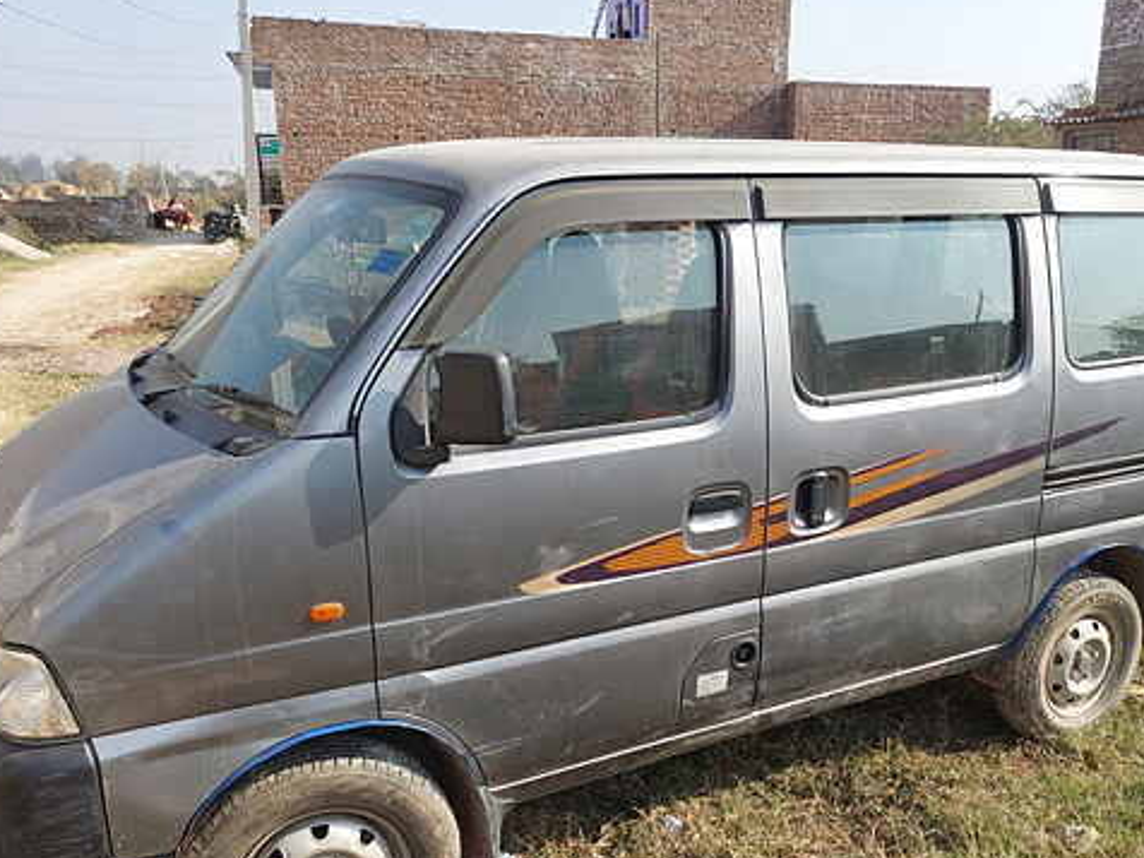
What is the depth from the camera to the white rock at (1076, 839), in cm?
384.0
